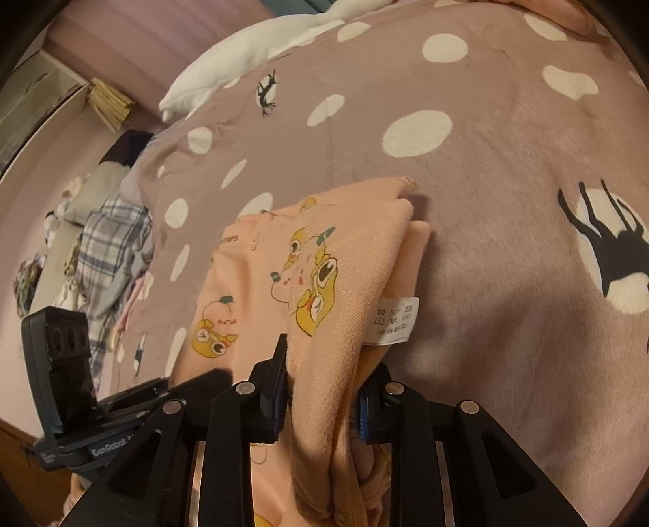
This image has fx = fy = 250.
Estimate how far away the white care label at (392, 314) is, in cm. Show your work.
Actual size ≈ 1.7 cm
Opposite edges: (392, 299), (392, 344)
Size in pixels = 344 - 299 = 45 px
Distance = focal length * actual size / size in pixels = 250 * 1.7 / 45 = 9.4 cm
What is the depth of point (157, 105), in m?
0.999
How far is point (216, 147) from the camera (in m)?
0.447
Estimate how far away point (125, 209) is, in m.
0.785
